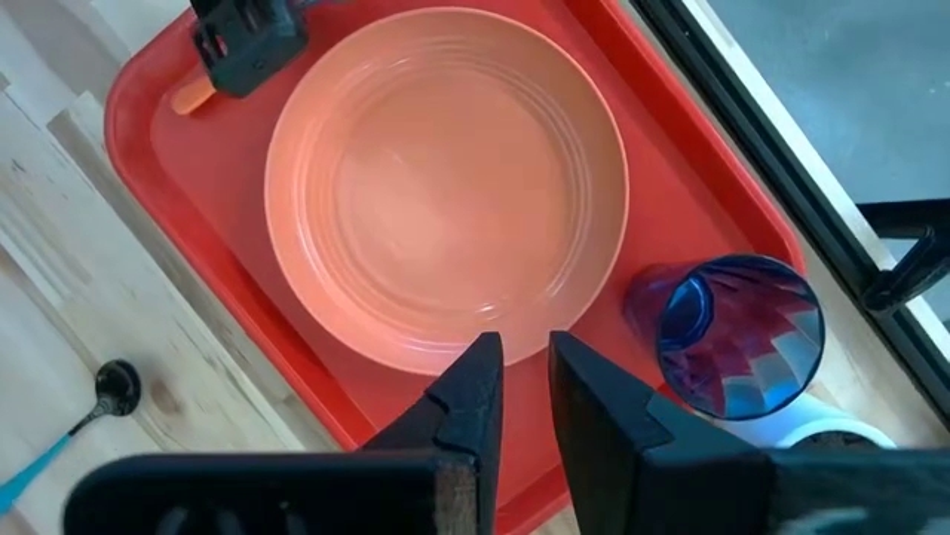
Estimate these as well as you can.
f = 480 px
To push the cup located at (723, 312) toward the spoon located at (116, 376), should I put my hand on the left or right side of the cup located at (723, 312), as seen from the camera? Right
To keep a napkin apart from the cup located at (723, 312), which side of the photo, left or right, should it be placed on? Left
